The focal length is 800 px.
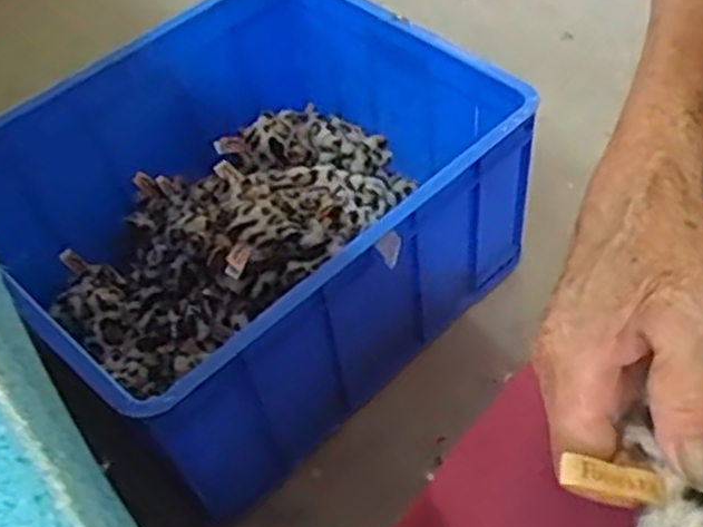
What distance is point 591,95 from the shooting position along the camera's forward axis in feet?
4.40

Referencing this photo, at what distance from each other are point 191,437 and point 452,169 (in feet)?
1.28

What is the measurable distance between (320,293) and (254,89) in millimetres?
488

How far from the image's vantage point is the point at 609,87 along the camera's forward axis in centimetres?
133.9

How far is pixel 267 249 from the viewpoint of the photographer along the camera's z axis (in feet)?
3.24

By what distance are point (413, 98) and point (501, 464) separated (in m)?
0.86

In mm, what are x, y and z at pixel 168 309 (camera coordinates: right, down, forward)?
(-234, 60, 1059)

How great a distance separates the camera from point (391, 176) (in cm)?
117.5

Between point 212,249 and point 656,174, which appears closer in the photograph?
point 656,174

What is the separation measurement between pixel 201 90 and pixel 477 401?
1.847 feet

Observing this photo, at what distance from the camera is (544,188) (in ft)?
4.08

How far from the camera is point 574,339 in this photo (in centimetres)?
24.5

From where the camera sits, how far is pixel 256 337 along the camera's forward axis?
0.76 m

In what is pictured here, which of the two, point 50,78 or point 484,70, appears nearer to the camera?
point 484,70

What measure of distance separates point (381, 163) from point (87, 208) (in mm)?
404

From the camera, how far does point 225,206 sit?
3.377ft

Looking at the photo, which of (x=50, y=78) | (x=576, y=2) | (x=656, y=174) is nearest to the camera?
(x=656, y=174)

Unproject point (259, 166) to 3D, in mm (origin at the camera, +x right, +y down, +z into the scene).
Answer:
(-129, -137, 1160)

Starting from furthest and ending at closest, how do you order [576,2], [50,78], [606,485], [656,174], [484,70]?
[50,78] > [576,2] > [484,70] > [656,174] > [606,485]

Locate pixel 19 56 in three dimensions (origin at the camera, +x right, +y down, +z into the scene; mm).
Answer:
(-598, -374, 1541)

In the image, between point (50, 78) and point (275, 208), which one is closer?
point (275, 208)

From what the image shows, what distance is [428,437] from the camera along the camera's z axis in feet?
3.25

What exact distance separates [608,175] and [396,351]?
0.76 meters
